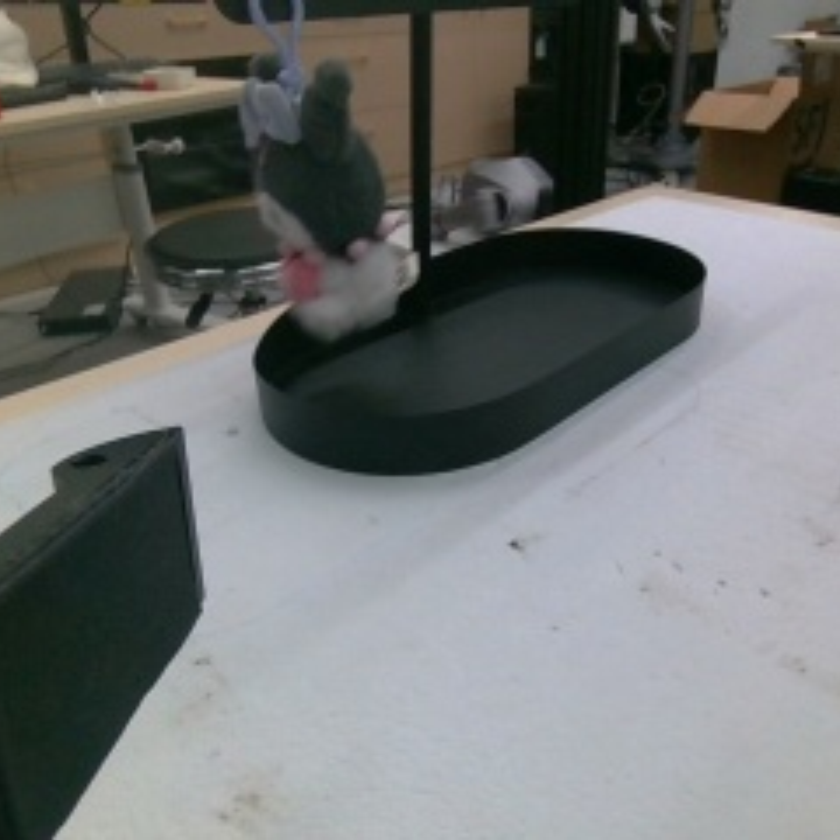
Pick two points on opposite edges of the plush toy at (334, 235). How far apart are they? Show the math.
Physical size ≈ 11.7 cm
Opposite edges: (286, 84), (364, 328)
Size in the image = √((364 − 286)² + (328 − 84)²) = 256 px
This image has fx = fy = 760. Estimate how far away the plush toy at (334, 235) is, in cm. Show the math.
Distance from the camera = focal length × physical size ÷ size in the image = 760 × 11.7 ÷ 256 = 34.7 cm
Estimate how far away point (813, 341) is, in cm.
44.0
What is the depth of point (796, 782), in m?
0.200
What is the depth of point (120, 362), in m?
0.474
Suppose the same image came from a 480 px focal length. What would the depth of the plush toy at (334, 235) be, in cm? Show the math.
Distance from the camera = focal length × physical size ÷ size in the image = 480 × 11.7 ÷ 256 = 21.9 cm
